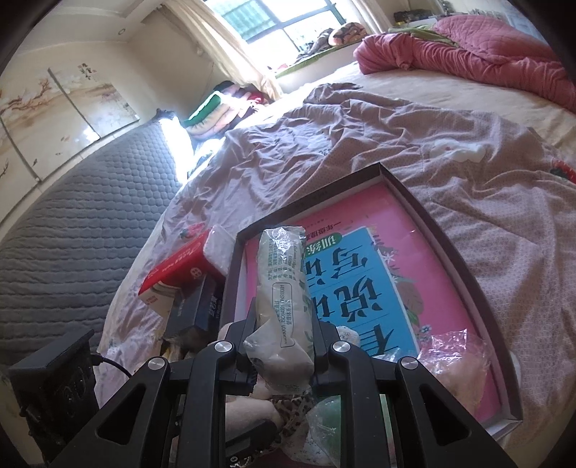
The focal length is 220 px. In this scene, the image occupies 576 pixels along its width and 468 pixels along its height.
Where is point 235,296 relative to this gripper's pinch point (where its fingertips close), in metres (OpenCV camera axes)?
(-0.059, 0.022, 0.126)

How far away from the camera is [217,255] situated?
0.267 m

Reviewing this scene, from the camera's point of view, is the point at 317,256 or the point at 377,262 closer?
the point at 377,262

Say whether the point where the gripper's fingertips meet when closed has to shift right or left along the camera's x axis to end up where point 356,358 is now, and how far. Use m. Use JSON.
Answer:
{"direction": "right", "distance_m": 0.026}

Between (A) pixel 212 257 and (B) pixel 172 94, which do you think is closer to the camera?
(A) pixel 212 257

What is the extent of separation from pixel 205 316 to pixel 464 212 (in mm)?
290

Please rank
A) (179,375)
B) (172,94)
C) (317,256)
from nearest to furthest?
1. (179,375)
2. (317,256)
3. (172,94)

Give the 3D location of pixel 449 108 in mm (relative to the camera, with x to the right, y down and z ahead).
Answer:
(347, -291, 299)

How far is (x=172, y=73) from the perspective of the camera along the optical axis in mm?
1876

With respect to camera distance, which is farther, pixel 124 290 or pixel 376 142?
pixel 124 290

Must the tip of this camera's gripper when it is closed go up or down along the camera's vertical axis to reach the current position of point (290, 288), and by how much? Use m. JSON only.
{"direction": "up", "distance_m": 0.018}

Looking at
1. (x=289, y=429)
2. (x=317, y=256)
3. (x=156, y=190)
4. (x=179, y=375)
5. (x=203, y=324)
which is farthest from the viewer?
(x=156, y=190)

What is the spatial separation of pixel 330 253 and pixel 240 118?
70.94 inches

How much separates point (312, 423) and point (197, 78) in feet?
9.955

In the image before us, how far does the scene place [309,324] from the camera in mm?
89

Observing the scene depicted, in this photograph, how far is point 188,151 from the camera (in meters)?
1.484

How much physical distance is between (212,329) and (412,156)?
34.3cm

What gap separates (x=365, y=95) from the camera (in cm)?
45.6

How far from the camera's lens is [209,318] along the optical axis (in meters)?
0.221

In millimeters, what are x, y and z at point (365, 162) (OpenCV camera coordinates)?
(126, -129, 308)

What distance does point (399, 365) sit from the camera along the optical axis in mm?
65

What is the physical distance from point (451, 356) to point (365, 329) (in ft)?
0.270

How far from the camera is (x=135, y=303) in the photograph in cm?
46.5

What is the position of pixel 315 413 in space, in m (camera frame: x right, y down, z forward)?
(0.018, 0.091, 0.096)

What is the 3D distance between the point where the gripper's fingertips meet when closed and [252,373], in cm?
5.6

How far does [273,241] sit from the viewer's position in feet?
0.376

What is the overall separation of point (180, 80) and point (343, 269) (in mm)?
3025
